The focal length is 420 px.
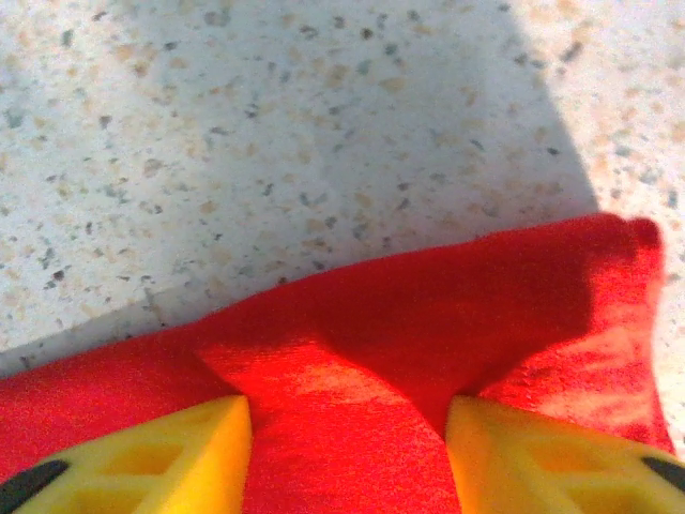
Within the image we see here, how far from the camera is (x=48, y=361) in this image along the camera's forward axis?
0.10 m

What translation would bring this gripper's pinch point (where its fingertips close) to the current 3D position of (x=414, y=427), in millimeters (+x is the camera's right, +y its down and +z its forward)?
(14, 1, -3)

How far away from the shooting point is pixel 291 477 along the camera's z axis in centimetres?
9.7

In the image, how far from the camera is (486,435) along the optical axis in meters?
0.07

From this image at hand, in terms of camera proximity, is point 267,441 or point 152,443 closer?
point 152,443

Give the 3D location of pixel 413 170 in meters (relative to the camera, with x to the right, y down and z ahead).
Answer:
(0.013, -0.017, 0.077)

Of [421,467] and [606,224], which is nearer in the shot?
[606,224]

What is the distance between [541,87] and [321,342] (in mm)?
60

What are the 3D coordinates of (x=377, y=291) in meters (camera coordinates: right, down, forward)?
(0.006, 0.006, 0.078)

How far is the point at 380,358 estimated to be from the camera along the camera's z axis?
0.272ft

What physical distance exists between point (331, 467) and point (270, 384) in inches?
0.99

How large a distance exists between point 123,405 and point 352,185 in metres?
0.07

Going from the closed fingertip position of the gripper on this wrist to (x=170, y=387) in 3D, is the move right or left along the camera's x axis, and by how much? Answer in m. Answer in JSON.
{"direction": "left", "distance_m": 0.039}

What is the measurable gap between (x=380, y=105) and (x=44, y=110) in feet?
0.22

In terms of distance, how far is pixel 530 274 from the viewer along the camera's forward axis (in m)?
0.07

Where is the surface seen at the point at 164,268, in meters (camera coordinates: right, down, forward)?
(-0.038, 0.001, 0.089)

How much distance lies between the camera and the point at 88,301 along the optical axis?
0.309ft

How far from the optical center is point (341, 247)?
3.28 inches

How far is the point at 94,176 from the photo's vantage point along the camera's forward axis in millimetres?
84

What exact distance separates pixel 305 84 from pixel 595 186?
0.06m

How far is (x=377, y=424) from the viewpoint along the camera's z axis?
0.09 metres

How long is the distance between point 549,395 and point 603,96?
0.06 metres

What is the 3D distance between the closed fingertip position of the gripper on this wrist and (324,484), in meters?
0.02
